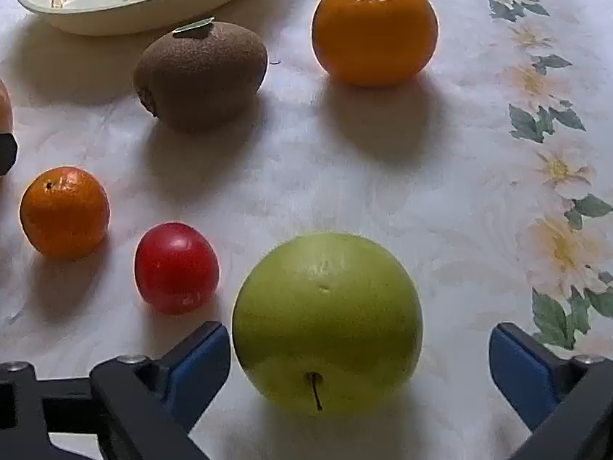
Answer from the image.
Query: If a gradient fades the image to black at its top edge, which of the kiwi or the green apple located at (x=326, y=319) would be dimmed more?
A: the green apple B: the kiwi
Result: B: the kiwi
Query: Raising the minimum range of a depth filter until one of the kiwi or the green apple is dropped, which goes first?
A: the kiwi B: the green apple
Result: B: the green apple
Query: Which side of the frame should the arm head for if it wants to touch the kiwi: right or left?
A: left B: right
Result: A: left
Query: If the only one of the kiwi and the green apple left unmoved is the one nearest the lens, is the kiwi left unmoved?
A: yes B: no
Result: B: no
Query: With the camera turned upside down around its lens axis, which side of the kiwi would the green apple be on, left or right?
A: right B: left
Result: B: left
